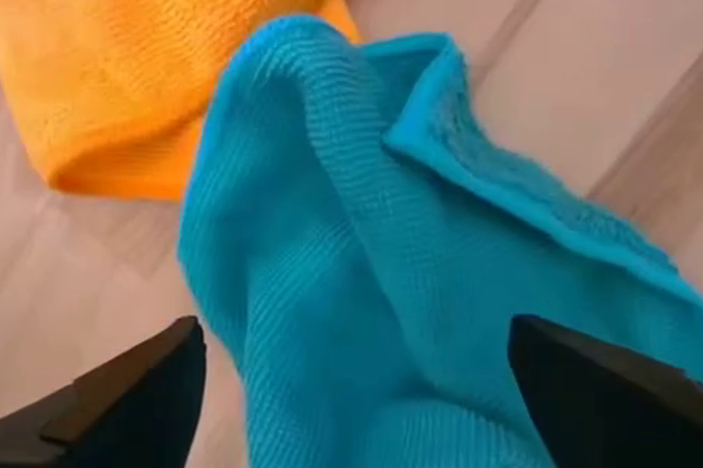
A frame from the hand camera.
**Question:** Camera distance of the yellow-orange towel at x=114, y=39? I need it in centimetres.
**Answer:** 14.9 cm

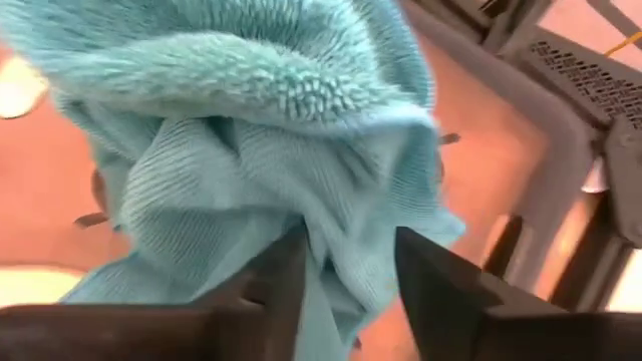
**Question:** Camera distance of the towel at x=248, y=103? I need it in centimetres.
**Answer:** 9.6 cm

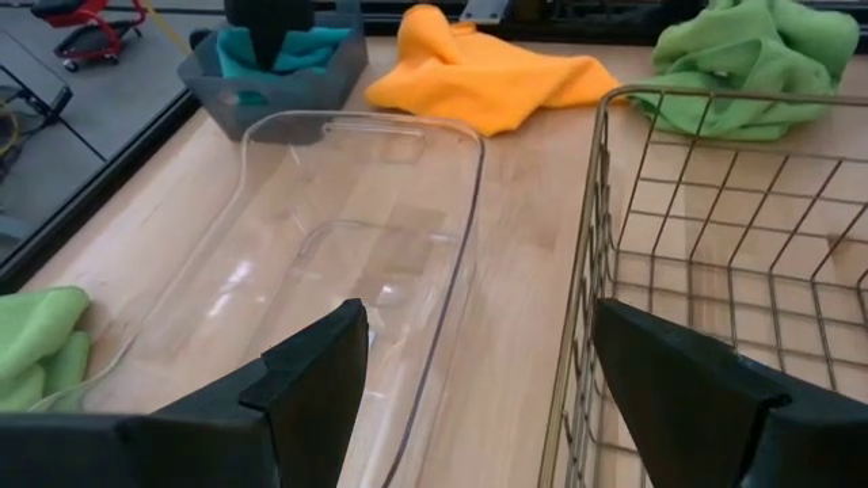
**Question:** Camera distance of the green towel at x=766, y=46? I need it in centimetres.
**Answer:** 32.7 cm

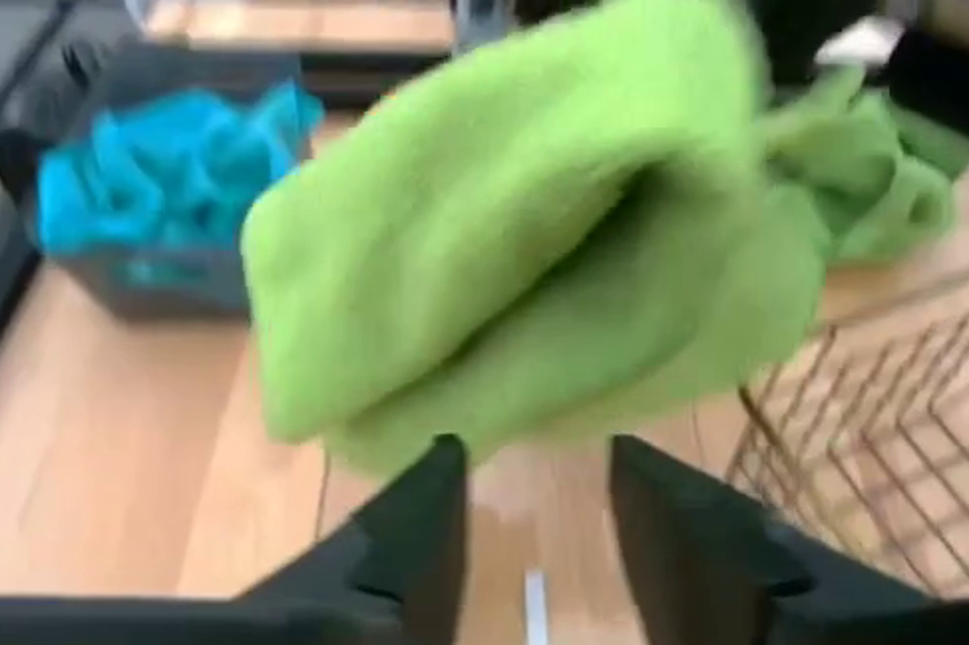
**Question:** Camera distance of the towel at x=164, y=178? I need it in centimetres.
**Answer:** 40.4 cm

